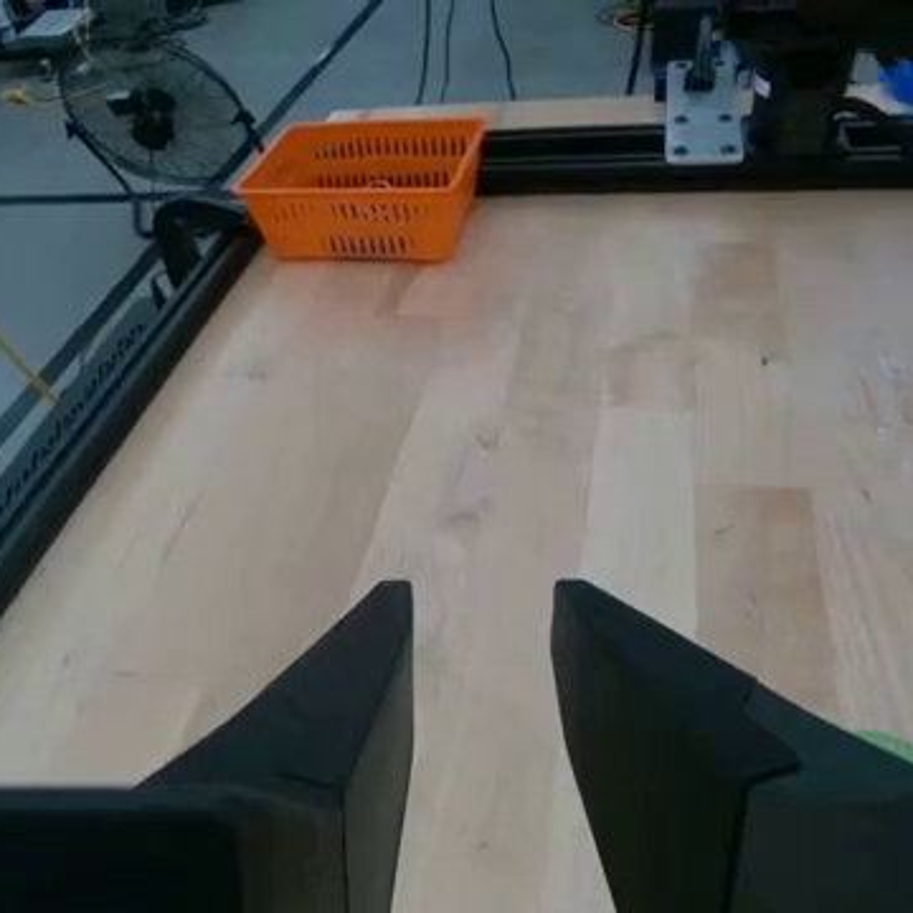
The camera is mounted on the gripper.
**Could you tell me how far to the left or right the orange basket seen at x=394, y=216 is from the fingers?**
left 0.5in

**What up/down adjustment of the end effector, in its own frame, centers it on the orange basket?
Options: down 1.0in | up 1.0in**
up 1.0in

**remaining fingertip advance to the orange basket?
Options: 38.4in | 83.5in | 17.6in**
17.6in

